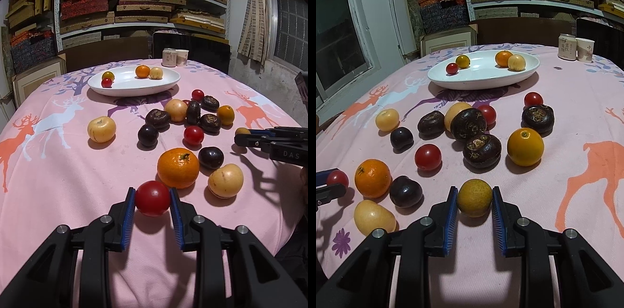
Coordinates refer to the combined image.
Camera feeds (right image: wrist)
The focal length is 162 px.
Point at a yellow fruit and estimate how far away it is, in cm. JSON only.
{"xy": [475, 201], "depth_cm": 11.1}
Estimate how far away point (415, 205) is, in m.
0.146
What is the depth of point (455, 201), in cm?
11.0
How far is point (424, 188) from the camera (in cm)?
16.1
